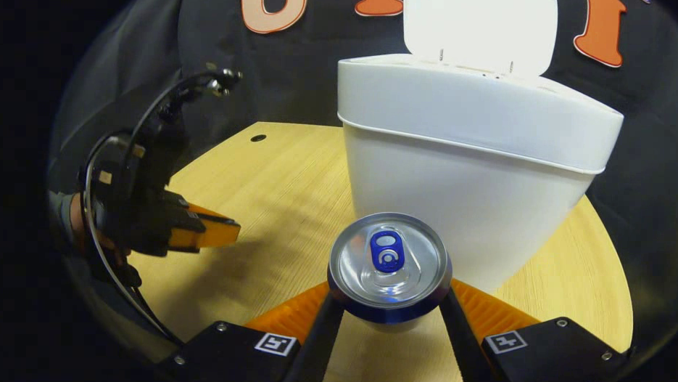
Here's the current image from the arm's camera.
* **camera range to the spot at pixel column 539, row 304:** 19.3 cm
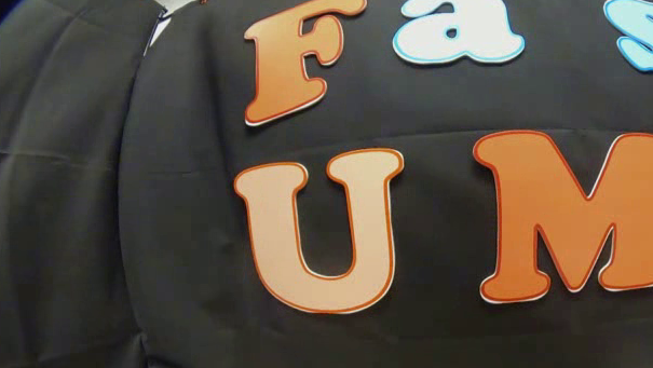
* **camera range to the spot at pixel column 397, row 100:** 47.3 cm
